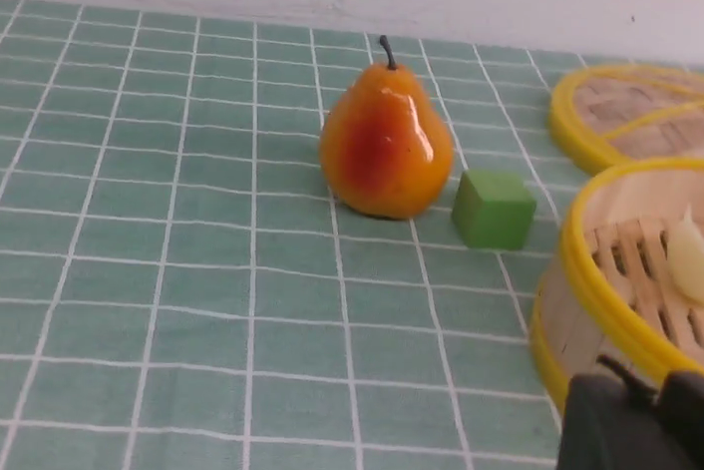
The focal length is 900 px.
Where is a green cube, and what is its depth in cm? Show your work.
Position in the image: (495, 204)
Edge pixels: (453, 207), (534, 212)
Size in the image = sqrt((534 - 453)**2 + (212 - 207)**2) = 81 px
Real size ~ 4.6 cm
Depth = focal length * real size / size in the image = 900 * 4.6 / 81 = 51.1 cm
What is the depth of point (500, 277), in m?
0.497
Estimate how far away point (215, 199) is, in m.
0.533
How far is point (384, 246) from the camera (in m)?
0.510
